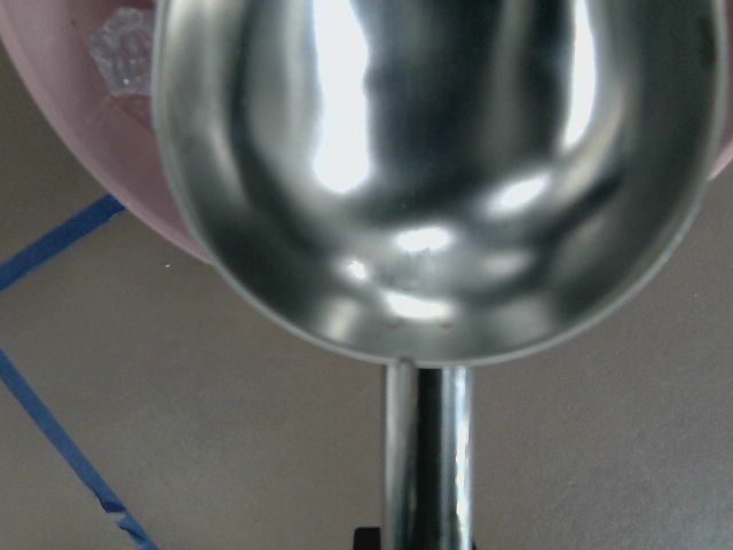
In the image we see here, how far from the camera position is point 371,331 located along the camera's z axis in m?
0.11

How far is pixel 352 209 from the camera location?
113 millimetres

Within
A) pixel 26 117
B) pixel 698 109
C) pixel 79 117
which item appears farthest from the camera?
pixel 26 117

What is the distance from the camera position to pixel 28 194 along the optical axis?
231mm

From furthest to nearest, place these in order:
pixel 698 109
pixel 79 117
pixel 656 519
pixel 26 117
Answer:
1. pixel 656 519
2. pixel 26 117
3. pixel 79 117
4. pixel 698 109

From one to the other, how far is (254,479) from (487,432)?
0.12 meters

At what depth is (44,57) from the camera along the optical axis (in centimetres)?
13.1

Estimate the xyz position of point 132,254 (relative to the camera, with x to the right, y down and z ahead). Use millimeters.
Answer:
(-105, -8, 236)

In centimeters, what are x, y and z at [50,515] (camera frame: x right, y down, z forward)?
(-16.2, 12.4, 27.0)

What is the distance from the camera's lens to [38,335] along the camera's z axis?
0.810ft

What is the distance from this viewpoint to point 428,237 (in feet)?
0.37

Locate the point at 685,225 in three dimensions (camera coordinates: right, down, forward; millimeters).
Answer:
(65, -10, 108)

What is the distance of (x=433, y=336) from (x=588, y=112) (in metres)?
0.06

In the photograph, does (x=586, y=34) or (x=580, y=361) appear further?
(x=580, y=361)

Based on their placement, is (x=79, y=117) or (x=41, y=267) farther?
(x=41, y=267)

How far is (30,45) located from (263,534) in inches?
9.27

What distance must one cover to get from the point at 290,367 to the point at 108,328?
8.6 centimetres

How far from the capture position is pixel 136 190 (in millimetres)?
136

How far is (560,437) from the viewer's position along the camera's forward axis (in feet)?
0.82

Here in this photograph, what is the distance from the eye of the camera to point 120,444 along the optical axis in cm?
25.9

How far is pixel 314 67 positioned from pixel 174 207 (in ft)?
0.19

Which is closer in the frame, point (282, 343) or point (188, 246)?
point (188, 246)

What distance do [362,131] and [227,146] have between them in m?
0.03
